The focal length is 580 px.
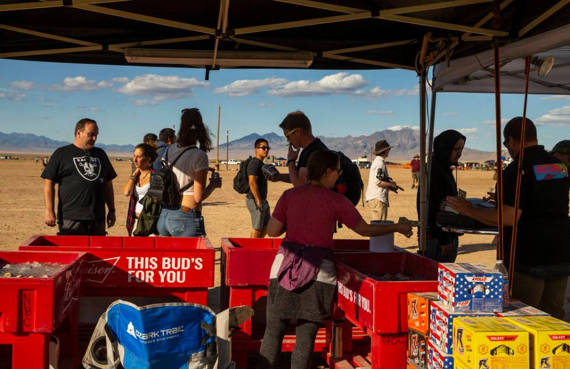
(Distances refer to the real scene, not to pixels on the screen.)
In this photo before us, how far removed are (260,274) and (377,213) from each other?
234 inches

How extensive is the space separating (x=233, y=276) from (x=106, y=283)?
0.95 metres

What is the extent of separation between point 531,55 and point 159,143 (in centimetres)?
515

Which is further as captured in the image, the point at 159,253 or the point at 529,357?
the point at 159,253

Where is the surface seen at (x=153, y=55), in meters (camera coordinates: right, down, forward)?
(-1.26, -1.24, 5.55)

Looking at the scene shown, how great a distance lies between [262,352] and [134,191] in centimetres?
373

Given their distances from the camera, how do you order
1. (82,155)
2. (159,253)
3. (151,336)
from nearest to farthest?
(151,336) < (159,253) < (82,155)

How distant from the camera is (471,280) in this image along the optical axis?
3.05 meters

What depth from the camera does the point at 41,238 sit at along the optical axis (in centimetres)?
500

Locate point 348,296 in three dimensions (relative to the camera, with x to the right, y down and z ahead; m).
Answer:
(0.42, 0.74, 3.83)

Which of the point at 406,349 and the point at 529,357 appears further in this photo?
the point at 406,349

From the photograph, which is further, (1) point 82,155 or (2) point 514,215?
(1) point 82,155

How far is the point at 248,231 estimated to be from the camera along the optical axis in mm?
13344

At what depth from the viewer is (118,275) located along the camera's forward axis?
14.2ft

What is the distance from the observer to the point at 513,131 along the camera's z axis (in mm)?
3975

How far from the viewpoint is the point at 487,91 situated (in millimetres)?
6535

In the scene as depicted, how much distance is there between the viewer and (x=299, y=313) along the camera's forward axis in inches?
148

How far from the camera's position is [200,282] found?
4367 millimetres

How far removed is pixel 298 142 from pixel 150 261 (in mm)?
1446

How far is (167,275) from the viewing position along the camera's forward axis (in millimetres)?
4348

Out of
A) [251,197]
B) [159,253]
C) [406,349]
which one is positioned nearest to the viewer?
[406,349]

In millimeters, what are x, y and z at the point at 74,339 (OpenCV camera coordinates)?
(-1527, 1123, 4188)

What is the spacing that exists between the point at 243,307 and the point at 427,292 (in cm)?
117
